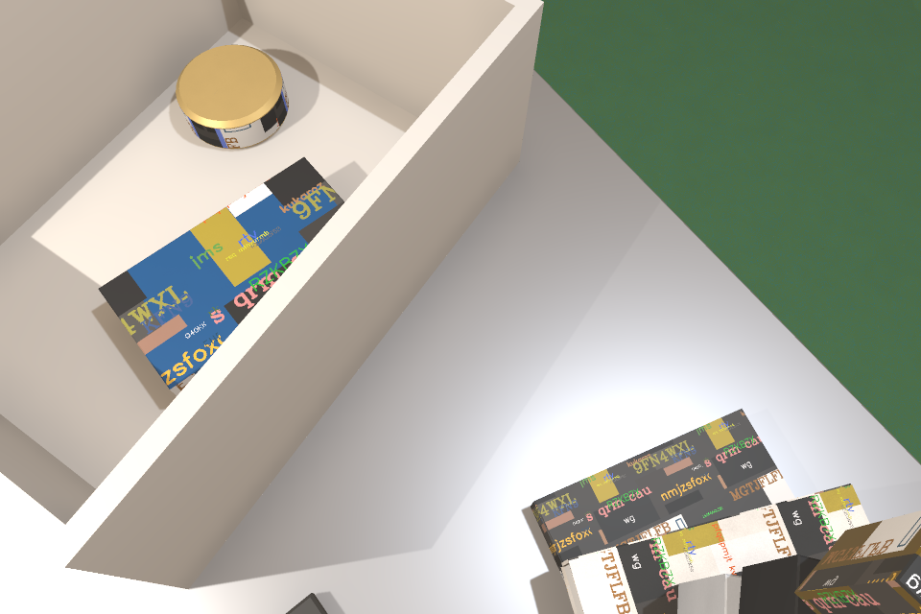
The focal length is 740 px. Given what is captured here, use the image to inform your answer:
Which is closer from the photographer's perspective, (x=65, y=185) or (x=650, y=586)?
(x=650, y=586)

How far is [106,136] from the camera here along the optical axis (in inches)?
23.82

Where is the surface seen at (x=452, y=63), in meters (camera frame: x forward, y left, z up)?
(0.541, 0.006, 0.177)

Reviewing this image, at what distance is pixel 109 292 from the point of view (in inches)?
20.23

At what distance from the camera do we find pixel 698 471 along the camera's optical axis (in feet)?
1.618

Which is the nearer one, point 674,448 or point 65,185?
point 674,448

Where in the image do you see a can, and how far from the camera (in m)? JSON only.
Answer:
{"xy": [232, 96], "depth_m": 0.590}

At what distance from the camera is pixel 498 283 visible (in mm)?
570

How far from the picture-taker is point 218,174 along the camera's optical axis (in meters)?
0.602

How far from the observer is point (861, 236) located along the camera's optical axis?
1.523 metres

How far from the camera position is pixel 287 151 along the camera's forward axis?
0.612 metres

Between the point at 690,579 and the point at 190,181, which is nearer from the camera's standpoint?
the point at 690,579

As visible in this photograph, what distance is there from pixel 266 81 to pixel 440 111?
0.773 ft

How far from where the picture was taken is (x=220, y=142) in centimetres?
60.0

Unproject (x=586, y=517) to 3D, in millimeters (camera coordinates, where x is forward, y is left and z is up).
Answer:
(480, -81, -136)

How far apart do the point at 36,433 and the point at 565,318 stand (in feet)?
1.256

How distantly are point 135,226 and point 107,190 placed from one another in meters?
0.043

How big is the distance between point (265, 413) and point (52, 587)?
0.197m
